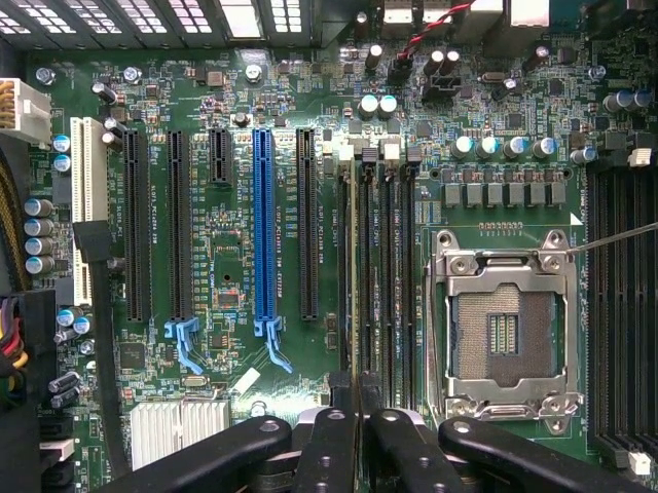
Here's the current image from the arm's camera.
More than 40 cm between the camera and the surface at (585, 64)?
Nope.
What depth would a depth sensor at the camera report for the surface at (431, 200)? [centimetres] Tell me briefly.
That's 20.0 cm.
Find the distance between the square silver processor socket at (505, 335) and the surface at (585, 64). [centimetres] Tell me briefly.
I'd say 14.3 cm.
Let me know the depth of the green motherboard at (232, 269). [centimetres] Tell me briefly.
The green motherboard at (232, 269) sits about 19.9 cm away.
